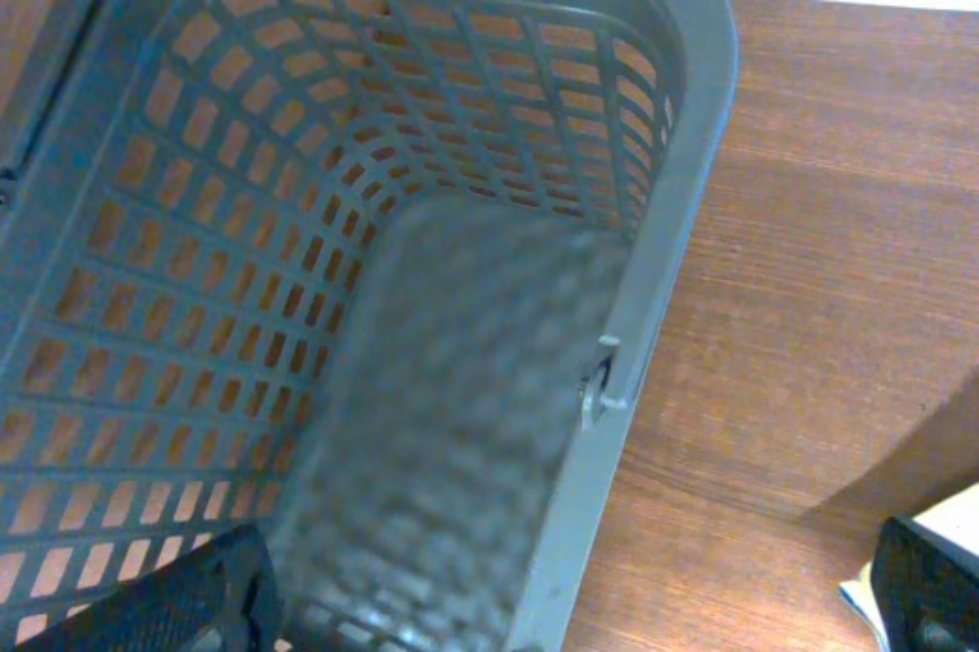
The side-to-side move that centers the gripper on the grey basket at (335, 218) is 0.180m left.
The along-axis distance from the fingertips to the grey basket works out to 0.377m.
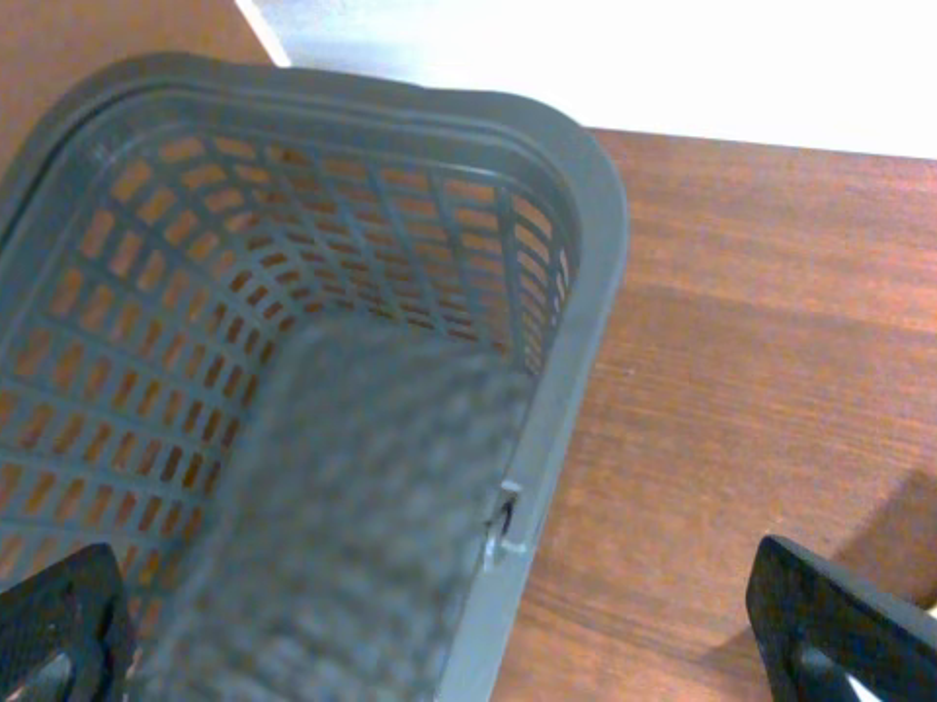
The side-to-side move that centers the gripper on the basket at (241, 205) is 0.129m left.
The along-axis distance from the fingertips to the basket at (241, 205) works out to 0.342m.
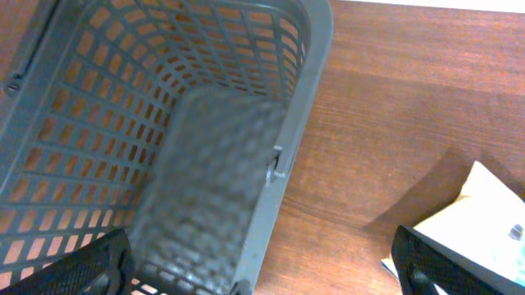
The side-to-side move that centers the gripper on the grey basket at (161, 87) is 0.176m left.
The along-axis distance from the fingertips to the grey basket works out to 0.386m.
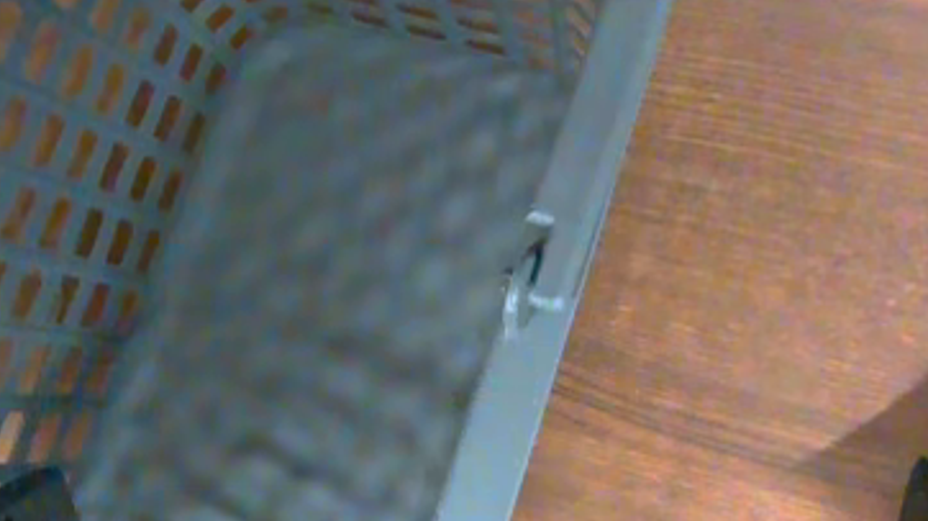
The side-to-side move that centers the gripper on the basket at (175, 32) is 0.176m left.
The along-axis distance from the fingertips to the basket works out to 0.389m.
